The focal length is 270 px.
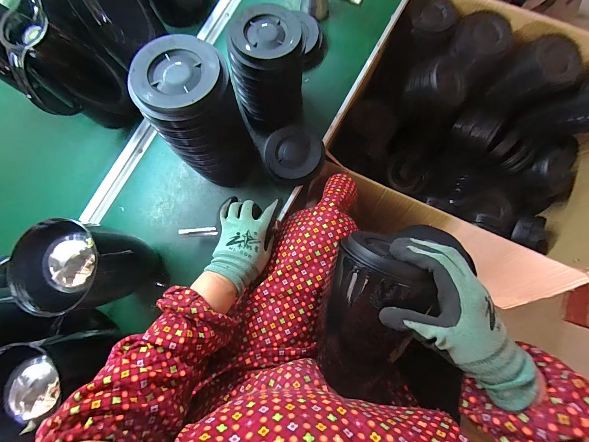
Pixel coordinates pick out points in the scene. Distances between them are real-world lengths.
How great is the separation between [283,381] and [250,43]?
0.48 metres

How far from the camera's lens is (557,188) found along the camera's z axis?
698 millimetres

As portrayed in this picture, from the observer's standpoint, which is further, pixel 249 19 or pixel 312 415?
pixel 249 19

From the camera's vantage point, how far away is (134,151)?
58.1 centimetres

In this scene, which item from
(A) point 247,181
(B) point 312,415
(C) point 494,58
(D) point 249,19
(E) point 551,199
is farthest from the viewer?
(E) point 551,199

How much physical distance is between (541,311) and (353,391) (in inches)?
50.22

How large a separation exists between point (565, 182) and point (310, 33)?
0.75 m

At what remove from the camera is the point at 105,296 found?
50.4 cm

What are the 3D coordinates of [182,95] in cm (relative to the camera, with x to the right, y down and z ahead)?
(-13.6, -15.3, 32.4)

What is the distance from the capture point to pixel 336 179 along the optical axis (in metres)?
0.49

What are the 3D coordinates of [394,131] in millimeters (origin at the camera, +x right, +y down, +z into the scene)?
(260, -232, 689)

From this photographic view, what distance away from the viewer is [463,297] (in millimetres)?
258

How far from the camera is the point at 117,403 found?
25.3 centimetres

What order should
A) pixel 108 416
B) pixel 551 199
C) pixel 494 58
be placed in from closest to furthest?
pixel 108 416
pixel 494 58
pixel 551 199

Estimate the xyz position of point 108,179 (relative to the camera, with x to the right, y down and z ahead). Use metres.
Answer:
(-0.396, -0.088, 0.567)

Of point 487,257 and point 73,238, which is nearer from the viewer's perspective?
point 73,238

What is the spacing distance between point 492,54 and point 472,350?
667 millimetres

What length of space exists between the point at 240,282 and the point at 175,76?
0.28 meters

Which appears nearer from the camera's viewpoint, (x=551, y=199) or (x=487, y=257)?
(x=487, y=257)

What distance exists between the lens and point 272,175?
1.728 ft

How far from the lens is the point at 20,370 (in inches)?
14.10

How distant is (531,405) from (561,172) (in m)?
0.71

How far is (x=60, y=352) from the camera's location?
0.36 m
